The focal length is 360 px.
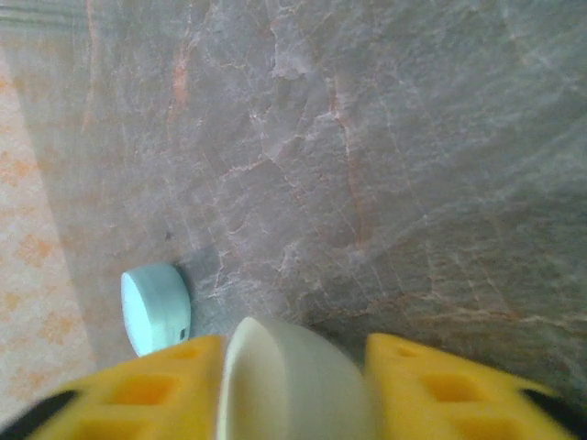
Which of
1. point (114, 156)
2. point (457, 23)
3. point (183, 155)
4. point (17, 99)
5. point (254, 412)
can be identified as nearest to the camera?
point (457, 23)

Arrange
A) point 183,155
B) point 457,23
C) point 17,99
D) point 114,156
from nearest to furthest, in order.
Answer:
1. point 457,23
2. point 183,155
3. point 114,156
4. point 17,99

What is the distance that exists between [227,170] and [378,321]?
0.241ft

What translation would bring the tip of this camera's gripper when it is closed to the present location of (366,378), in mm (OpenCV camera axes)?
(18, 7, 1)

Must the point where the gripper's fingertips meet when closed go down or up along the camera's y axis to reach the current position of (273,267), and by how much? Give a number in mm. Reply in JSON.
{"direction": "up", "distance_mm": 18}

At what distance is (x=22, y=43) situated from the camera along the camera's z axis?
1.304 ft

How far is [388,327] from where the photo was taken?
8.9 cm

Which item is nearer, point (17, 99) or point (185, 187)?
point (185, 187)

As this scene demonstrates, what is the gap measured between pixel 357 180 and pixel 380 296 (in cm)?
2.9

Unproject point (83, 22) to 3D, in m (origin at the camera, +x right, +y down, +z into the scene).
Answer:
(-0.131, -0.119, 0.217)

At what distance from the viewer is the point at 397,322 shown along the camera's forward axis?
0.283 ft

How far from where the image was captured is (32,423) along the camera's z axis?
0.06 meters

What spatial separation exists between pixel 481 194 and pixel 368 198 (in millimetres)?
26

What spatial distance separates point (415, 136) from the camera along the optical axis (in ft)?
0.24

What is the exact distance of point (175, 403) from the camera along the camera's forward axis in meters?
0.06

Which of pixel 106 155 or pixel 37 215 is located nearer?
pixel 106 155

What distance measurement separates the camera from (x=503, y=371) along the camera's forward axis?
0.07 m

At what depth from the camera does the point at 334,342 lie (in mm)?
106

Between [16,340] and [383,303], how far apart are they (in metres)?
0.72

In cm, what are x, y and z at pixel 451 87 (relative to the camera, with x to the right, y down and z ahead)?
(2.8, -2.3, 6.4)

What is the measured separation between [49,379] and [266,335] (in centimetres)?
71.3

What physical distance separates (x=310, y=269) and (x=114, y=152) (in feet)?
0.60

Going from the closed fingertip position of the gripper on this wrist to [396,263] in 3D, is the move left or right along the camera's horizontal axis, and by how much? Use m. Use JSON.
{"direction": "right", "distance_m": 0.023}

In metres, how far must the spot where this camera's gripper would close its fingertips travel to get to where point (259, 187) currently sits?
0.05

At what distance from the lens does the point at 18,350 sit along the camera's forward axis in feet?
1.94

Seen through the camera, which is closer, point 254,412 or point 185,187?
point 254,412

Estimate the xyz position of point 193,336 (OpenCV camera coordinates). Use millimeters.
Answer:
(-57, 66, 196)
